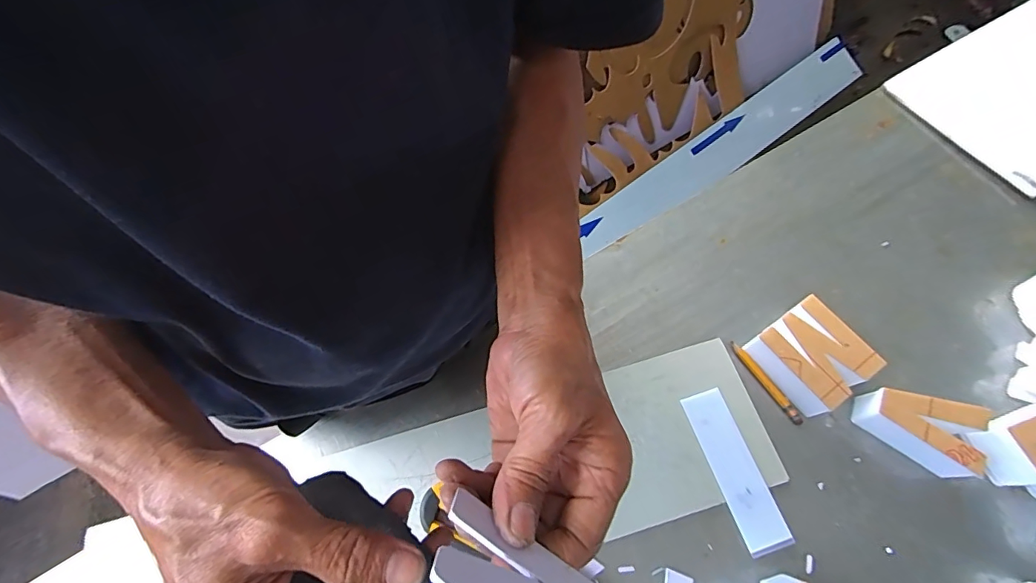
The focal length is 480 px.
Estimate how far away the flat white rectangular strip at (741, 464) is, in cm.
42.3
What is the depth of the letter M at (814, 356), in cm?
44.1
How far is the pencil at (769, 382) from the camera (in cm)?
45.2
